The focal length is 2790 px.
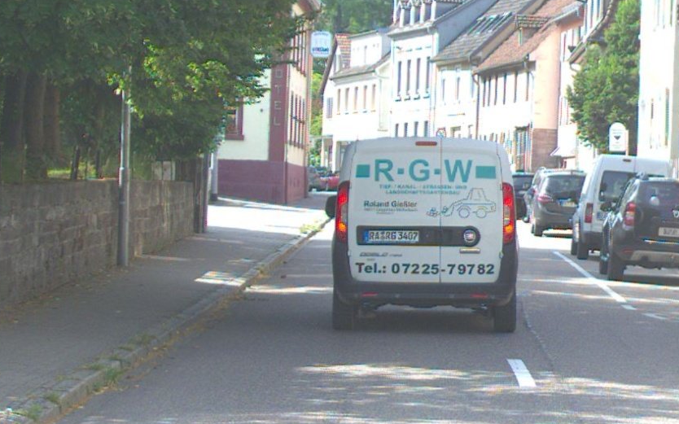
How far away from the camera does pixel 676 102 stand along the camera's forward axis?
77.8 meters

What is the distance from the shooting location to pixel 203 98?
42.8 metres

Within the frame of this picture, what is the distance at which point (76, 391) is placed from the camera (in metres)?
17.2

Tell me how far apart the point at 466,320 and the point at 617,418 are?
1068 centimetres

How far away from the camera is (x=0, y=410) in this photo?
1581cm

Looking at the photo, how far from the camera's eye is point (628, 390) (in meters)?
19.2

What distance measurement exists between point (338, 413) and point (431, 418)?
655 millimetres

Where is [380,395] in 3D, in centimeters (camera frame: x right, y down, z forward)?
(27, 120, 1836)

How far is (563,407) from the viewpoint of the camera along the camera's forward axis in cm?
1761

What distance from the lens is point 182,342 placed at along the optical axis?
913 inches

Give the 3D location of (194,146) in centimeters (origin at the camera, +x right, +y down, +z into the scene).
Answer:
(-271, -123, 5263)

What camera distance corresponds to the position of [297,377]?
19.8 meters

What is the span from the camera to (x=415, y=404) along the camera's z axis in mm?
17667

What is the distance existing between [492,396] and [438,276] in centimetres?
724

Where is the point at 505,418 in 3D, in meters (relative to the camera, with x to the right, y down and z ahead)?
(1.00, 1.23, 16.74)
